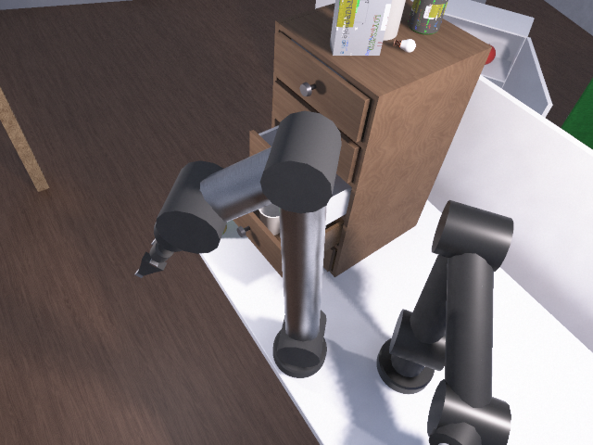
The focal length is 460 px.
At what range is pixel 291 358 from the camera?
0.994m

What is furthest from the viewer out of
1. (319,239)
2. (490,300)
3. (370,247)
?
(370,247)

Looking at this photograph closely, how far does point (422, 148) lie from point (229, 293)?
588 mm

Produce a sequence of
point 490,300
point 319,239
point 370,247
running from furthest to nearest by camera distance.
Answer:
point 370,247 → point 490,300 → point 319,239

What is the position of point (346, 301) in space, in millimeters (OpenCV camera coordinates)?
(130, 204, 1185)

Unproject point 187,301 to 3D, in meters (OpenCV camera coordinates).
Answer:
(-0.458, 0.333, 1.938)

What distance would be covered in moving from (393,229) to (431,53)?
50.7 centimetres

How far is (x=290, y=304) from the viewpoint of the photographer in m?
0.862

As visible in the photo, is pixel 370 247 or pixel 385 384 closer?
pixel 385 384

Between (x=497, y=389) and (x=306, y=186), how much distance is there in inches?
30.82

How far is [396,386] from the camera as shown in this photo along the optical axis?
1.023 metres

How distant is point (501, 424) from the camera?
734 millimetres

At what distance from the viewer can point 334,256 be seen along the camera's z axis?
1.188 m

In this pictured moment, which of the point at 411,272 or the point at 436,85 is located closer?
the point at 436,85

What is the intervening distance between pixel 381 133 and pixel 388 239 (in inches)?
19.00

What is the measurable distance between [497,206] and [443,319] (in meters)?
0.580

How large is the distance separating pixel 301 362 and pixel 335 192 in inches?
15.70

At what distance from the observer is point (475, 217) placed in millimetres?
766

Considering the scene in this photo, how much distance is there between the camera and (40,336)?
5.888 feet

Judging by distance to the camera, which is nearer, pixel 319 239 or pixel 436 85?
pixel 319 239

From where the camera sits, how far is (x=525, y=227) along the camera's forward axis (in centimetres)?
126.3

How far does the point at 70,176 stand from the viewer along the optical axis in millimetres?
2347

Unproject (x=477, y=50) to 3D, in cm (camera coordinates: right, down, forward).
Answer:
(36.1, -34.3, 91.8)
